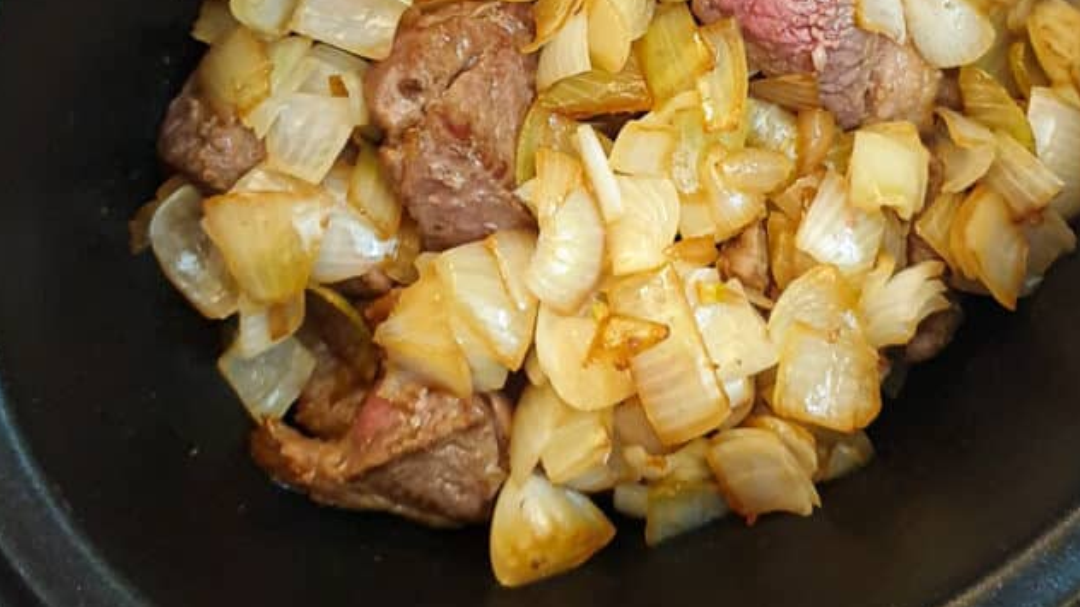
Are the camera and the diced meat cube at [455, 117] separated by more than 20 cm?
yes
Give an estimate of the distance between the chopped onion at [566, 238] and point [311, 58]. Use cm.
around 6.1 cm
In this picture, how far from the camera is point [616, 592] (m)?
around 0.459 m
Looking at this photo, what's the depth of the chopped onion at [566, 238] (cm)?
around 45.5 cm
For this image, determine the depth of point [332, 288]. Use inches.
around 18.6 in
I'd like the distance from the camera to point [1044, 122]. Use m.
around 0.465 m
